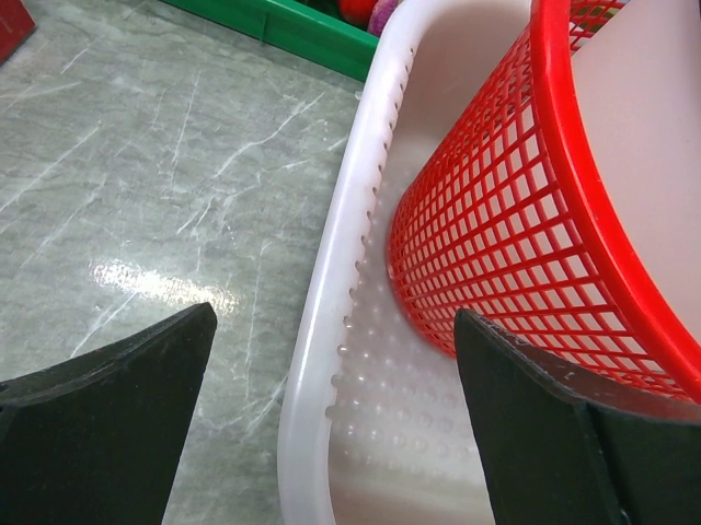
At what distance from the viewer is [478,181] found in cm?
19.2

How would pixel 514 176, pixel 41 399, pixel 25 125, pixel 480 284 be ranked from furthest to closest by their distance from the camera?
pixel 25 125 → pixel 480 284 → pixel 514 176 → pixel 41 399

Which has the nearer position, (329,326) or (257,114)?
(329,326)

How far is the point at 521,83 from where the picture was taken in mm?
162

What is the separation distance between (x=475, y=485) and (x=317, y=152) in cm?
30.3

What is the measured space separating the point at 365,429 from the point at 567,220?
0.23 metres

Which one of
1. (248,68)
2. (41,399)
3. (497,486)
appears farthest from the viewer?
(248,68)

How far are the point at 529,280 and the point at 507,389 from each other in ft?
0.31

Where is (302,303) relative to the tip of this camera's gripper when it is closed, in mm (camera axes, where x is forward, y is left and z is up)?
(200, 32, -13)

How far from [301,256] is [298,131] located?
0.11m

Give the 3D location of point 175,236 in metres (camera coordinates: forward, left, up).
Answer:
(0.330, 0.133, 0.022)

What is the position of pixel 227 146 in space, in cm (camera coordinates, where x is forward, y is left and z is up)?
(35.8, 10.2, 10.0)

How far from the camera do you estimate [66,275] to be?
301 mm

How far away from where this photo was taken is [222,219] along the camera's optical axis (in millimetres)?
344

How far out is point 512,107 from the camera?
16.8 cm

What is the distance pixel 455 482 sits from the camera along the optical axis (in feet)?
1.06

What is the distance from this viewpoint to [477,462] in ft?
1.09

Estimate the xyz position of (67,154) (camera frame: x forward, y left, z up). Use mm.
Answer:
(318, 211, 83)

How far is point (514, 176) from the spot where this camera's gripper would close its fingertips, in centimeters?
8.7

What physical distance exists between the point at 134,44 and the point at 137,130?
0.257ft

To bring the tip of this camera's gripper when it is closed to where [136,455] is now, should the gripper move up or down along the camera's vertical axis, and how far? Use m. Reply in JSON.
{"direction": "down", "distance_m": 0.026}

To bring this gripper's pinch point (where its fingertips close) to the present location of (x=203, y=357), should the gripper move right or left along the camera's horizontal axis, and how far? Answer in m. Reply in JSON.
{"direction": "left", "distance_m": 0.043}

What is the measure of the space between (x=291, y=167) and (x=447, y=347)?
19.7 cm

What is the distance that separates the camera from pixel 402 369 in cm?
33.0

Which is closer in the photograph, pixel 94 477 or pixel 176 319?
pixel 94 477

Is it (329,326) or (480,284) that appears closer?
(329,326)

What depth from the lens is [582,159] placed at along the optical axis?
0.13m
